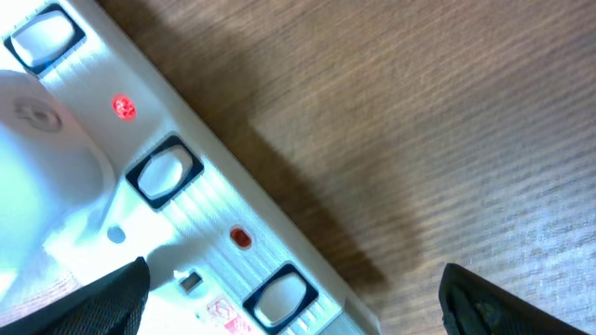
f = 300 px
fingertip-to-switch located at 282,297 distance (mm) = 7
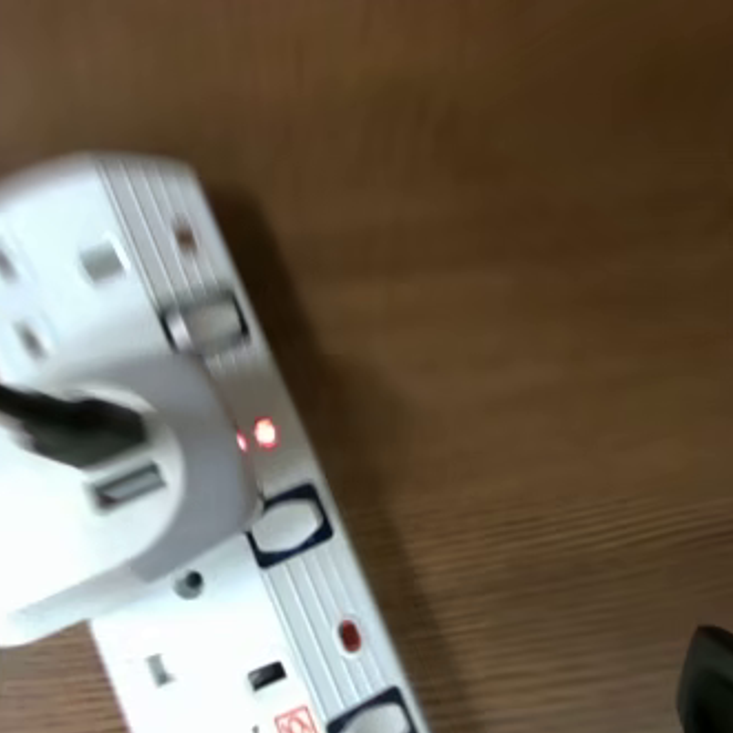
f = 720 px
fingertip-to-switch located at 207,322 distance (mm) = 108
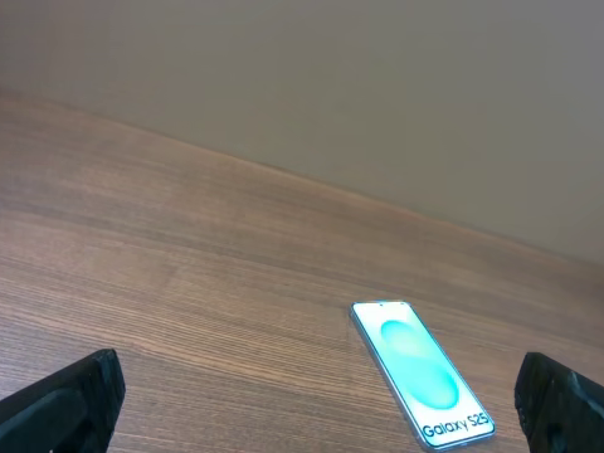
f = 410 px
fingertip-to-phone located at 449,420 distance (mm) = 261
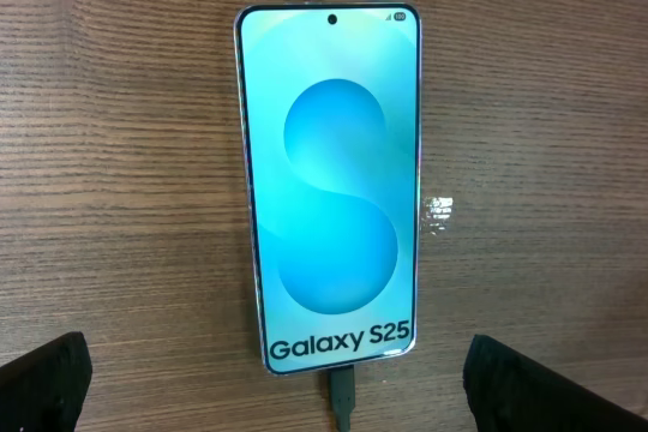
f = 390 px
fingertip-to-phone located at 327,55 distance (mm) = 105
